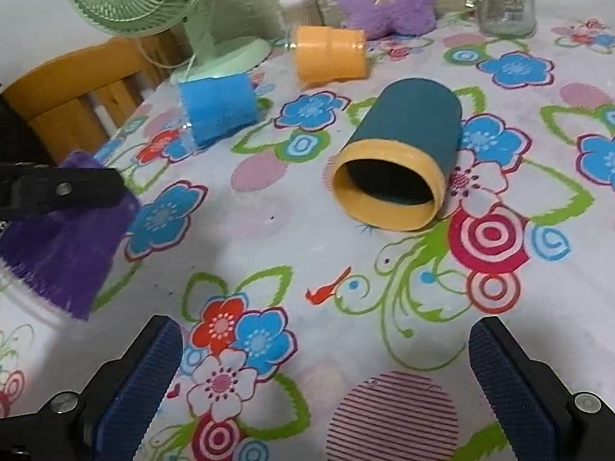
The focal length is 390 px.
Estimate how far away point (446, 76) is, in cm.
37.0
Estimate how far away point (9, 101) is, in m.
0.77
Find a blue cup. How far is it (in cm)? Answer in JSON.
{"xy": [219, 107], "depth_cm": 35.8}
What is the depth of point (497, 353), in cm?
9.4
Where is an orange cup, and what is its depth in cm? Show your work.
Location: (325, 53)
Endpoints: (294, 57), (366, 48)
Span in the image = √((366 − 294)² + (57 − 48)²) = 73 px
Real span ≈ 7.4 cm
Depth = focal length × real span ÷ span in the image = 390 × 7.4 ÷ 73 = 39.5 cm
